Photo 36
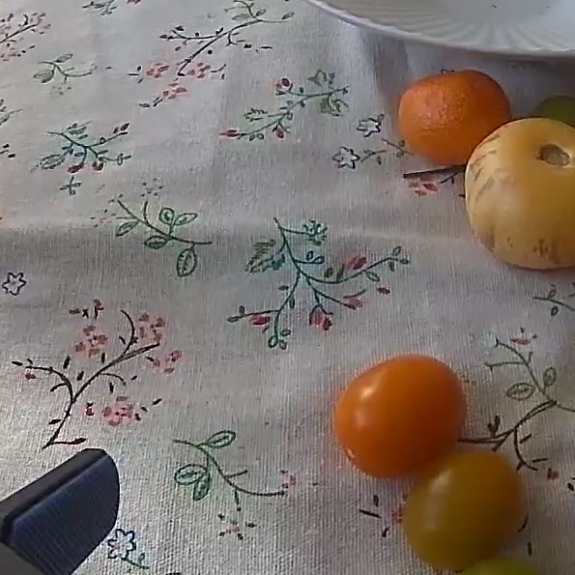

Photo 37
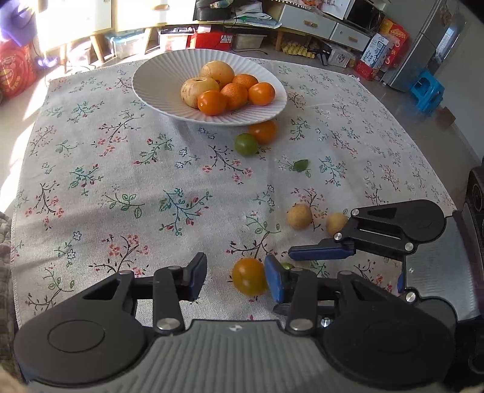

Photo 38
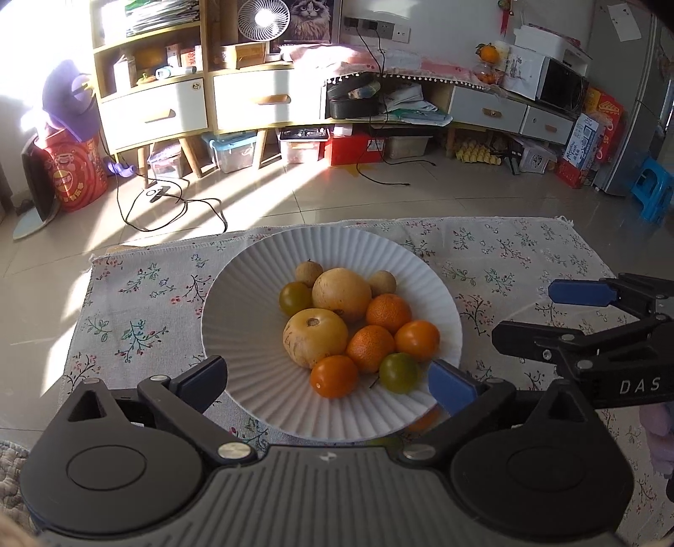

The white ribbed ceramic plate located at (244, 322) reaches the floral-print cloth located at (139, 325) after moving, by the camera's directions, 0.112 meters to the left, 0.008 meters down and 0.011 meters forward.
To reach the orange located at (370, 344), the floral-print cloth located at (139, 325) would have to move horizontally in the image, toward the right.
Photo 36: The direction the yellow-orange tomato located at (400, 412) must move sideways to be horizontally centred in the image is left.
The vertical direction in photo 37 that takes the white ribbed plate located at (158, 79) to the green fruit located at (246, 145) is down.
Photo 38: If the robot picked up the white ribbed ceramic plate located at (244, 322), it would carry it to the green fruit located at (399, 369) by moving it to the right in the frame.
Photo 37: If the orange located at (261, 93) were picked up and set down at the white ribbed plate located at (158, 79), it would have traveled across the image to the left.
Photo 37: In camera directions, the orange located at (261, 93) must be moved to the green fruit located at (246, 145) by 0.020 meters to the left, 0.072 meters down and 0.009 meters back.
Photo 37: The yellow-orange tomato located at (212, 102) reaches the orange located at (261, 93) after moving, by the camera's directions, 0.057 meters to the right, 0.023 meters up and 0.019 meters forward.
